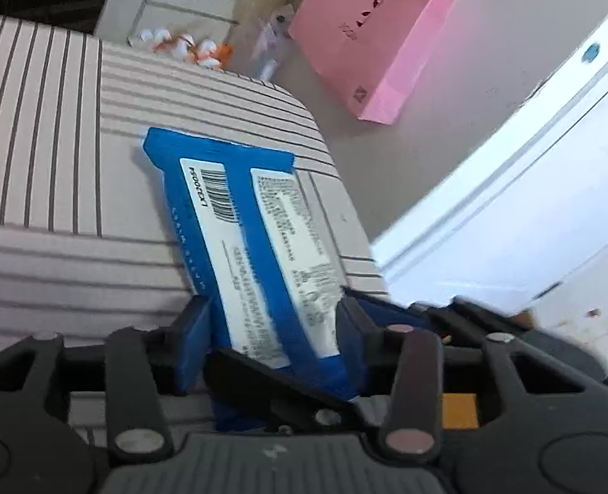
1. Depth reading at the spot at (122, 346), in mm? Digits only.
95
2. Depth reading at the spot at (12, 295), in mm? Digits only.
135
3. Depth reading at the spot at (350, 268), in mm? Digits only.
248
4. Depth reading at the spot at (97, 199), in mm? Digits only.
177
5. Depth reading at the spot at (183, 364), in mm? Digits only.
107
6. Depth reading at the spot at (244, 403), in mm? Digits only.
136
